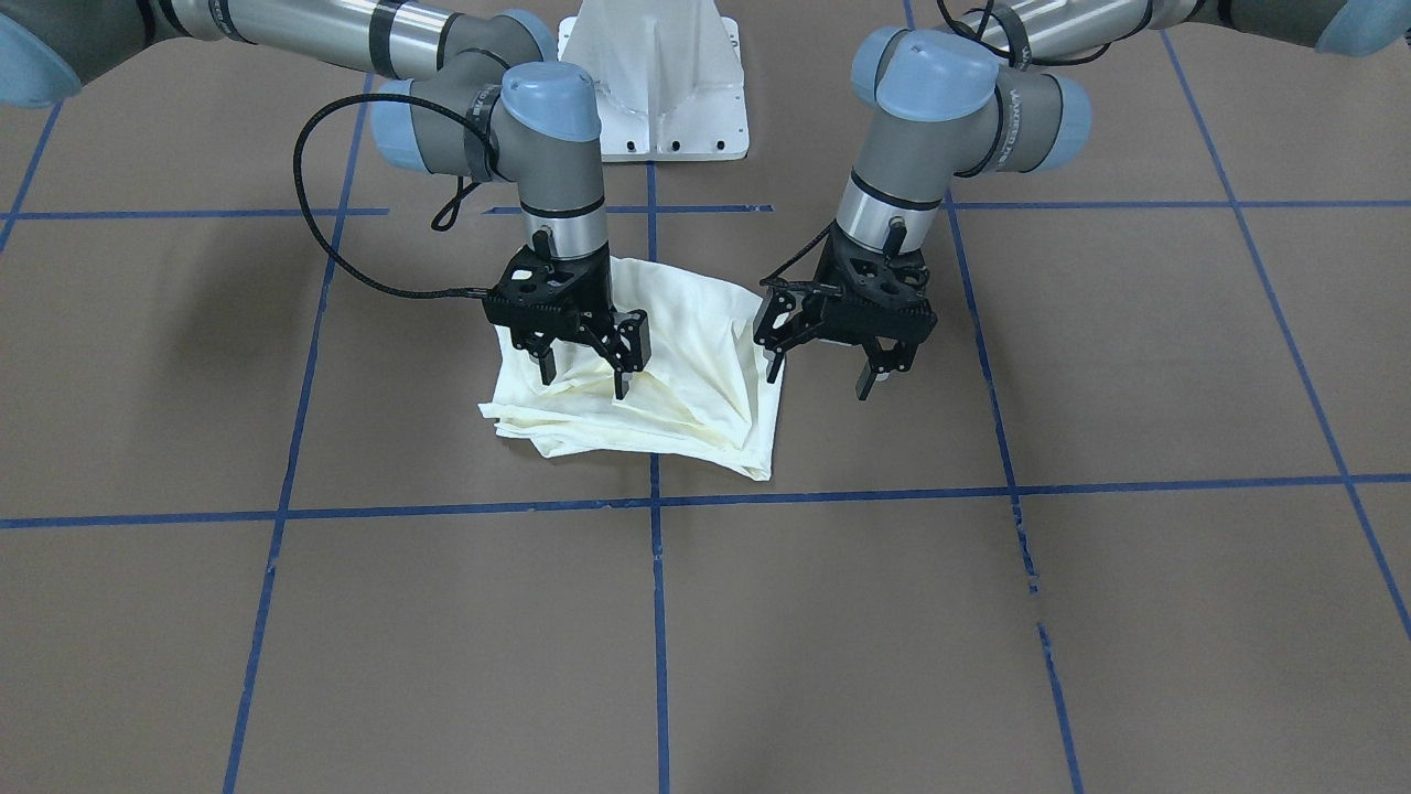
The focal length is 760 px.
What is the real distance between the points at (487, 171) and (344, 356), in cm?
36.5
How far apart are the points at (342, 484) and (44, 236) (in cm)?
51.8
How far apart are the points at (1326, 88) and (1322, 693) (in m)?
0.913
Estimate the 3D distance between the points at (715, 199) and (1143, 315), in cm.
56.8
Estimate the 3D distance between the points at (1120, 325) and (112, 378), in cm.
120.0
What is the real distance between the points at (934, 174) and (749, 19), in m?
0.716
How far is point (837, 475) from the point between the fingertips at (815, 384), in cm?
15.3
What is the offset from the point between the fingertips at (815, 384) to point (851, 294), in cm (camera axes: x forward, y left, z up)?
-17.3, -0.3, 6.3
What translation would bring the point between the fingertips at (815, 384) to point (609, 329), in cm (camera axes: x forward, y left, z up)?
1.1, 20.3, 5.5
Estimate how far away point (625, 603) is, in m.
0.788
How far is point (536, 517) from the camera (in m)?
0.818
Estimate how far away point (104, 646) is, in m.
0.749
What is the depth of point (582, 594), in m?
0.786
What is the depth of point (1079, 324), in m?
0.959
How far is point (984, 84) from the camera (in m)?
0.527
